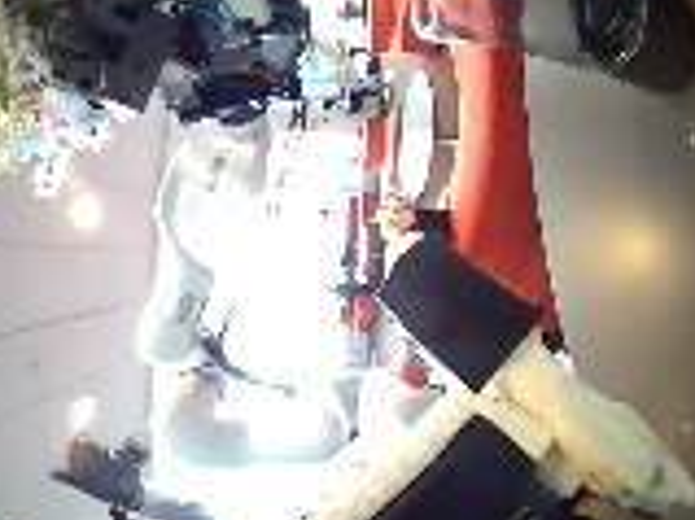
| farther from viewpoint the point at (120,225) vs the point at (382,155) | point at (382,155) |
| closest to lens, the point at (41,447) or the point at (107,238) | point at (41,447) |
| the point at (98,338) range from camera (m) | 2.0 |
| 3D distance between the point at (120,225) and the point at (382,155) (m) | 2.9 |
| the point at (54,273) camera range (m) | 1.5 |
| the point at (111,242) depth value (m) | 2.1 |
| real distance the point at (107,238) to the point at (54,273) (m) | 0.6 |
